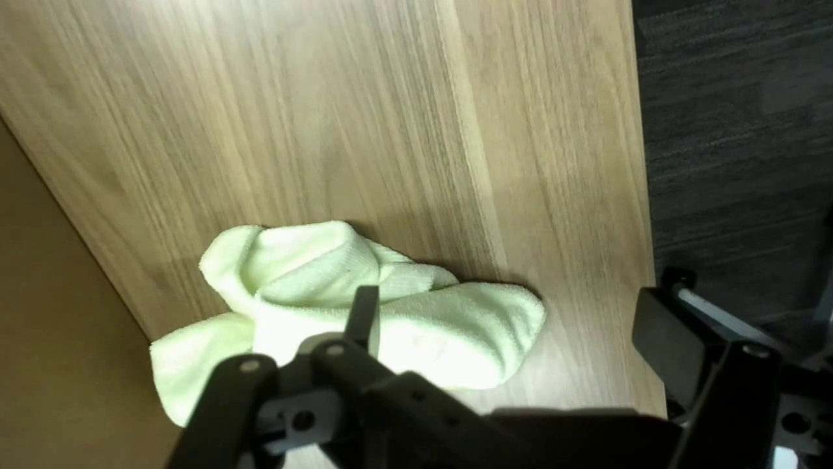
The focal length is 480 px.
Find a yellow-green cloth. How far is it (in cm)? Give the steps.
Position in the image: (443, 352)
Edges: (175, 330), (523, 288)
Size in pixels = sqrt((523 - 175)^2 + (330 - 288)^2) = 351 px
Actual size: about 25.3 cm
Depth = focal length * actual size / size in pixels = 480 * 25.3 / 351 = 34.6 cm
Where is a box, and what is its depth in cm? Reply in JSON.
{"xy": [66, 312], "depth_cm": 32.2}
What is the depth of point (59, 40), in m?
0.307
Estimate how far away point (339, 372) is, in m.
0.107
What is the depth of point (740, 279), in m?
1.186
